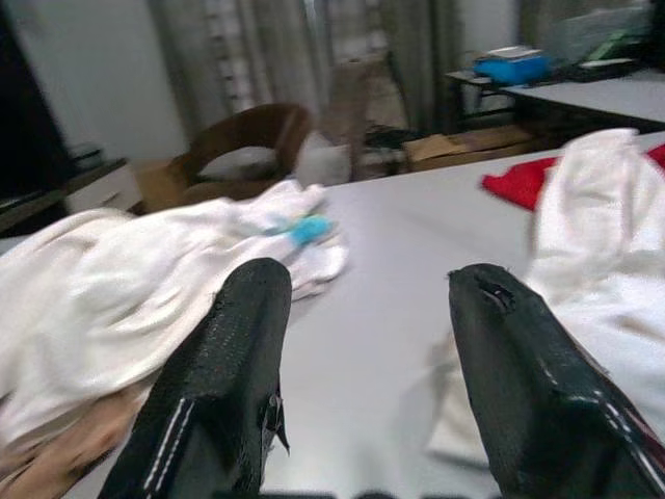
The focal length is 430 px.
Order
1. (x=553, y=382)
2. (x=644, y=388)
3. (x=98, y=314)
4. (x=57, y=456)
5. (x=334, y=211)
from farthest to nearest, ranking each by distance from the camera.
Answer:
(x=334, y=211)
(x=98, y=314)
(x=57, y=456)
(x=644, y=388)
(x=553, y=382)

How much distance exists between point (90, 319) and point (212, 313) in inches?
12.38

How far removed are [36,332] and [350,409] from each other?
0.239 metres

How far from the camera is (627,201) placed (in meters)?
0.401

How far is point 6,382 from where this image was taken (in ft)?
1.009

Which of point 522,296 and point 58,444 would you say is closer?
point 522,296

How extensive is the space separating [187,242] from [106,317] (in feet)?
0.319

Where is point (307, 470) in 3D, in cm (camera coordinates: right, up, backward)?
(-1.7, -13.4, -25.6)

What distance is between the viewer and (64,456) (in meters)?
0.271

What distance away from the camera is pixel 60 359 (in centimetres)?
30.9

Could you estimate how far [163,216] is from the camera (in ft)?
1.352

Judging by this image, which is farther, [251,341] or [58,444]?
[58,444]

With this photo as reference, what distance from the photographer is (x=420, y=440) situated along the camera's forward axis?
10.22 inches

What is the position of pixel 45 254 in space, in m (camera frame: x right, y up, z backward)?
(-0.250, -0.003, -0.362)

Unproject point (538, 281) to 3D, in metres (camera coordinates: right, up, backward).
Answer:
(0.180, -0.028, -0.372)

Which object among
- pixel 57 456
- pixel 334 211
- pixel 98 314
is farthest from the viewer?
pixel 334 211

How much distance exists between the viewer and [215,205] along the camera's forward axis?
0.435m

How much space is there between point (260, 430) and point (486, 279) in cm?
5.3

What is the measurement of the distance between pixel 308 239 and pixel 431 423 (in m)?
0.244

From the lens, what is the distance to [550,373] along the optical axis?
6.2 cm

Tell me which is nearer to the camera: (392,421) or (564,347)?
(564,347)

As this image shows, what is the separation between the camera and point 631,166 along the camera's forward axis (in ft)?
1.428
